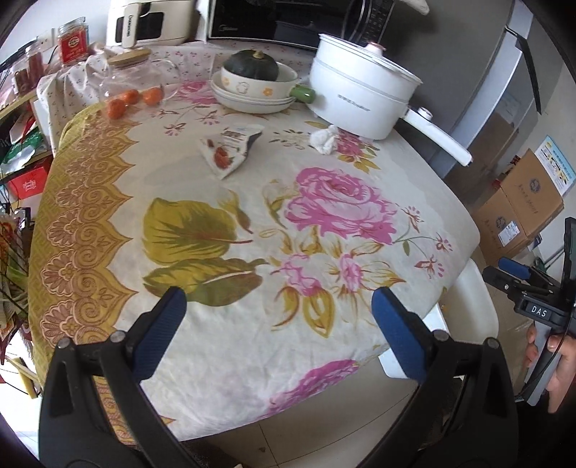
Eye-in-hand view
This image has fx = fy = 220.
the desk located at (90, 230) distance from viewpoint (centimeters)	18.3
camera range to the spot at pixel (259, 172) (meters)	0.288
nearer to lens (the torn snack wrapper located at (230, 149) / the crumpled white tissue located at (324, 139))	torn snack wrapper
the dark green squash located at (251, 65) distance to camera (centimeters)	30.5
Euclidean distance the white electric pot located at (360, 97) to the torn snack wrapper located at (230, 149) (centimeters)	25.0
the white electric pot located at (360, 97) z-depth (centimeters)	32.7
